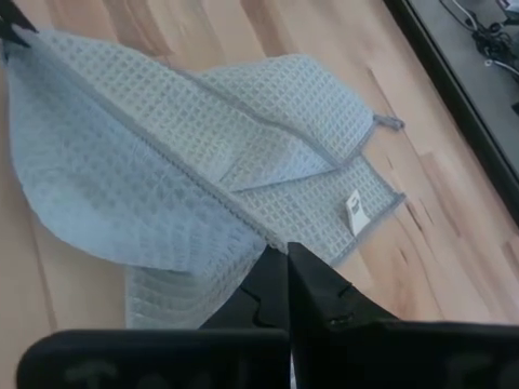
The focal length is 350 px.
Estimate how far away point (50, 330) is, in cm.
18.7
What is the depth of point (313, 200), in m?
0.283
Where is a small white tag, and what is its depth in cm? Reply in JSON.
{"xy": [359, 219], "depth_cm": 29.4}
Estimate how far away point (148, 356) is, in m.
0.035
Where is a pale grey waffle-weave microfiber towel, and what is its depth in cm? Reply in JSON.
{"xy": [155, 172], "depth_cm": 20.7}
